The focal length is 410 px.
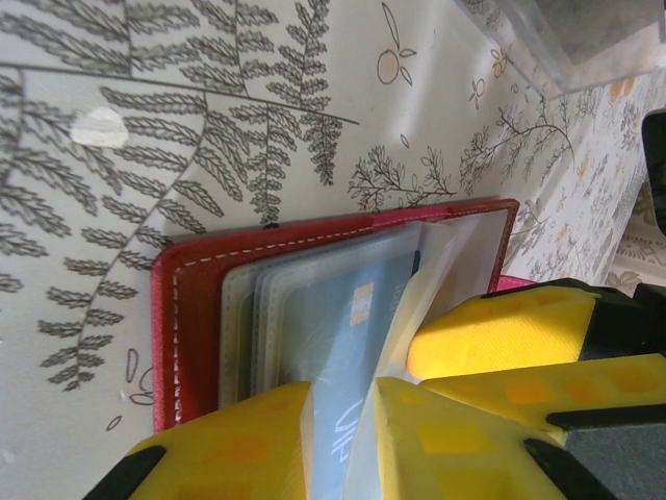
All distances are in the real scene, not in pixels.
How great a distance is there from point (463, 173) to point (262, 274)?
9.6 centimetres

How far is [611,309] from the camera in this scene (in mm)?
132

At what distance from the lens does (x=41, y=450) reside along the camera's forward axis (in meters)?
0.07

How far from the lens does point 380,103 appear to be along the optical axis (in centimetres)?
10.2

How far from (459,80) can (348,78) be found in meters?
0.05

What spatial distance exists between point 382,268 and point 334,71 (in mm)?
49

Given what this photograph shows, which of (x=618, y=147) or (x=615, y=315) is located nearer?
(x=615, y=315)

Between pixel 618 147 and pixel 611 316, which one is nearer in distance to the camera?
pixel 611 316

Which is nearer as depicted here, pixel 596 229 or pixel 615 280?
pixel 596 229

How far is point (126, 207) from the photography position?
0.07m

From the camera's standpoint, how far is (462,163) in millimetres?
144

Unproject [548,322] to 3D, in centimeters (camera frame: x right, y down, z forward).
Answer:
(7.1, 2.4, 13.4)

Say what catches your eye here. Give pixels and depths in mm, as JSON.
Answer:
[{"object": "blue card", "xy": [333, 323], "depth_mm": 98}]

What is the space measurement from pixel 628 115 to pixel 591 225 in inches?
3.77

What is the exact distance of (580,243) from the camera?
0.35m

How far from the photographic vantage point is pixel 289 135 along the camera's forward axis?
8.4cm

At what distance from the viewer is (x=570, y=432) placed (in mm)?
83

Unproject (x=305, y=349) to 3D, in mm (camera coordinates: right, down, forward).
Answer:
(-7, 22, 93)
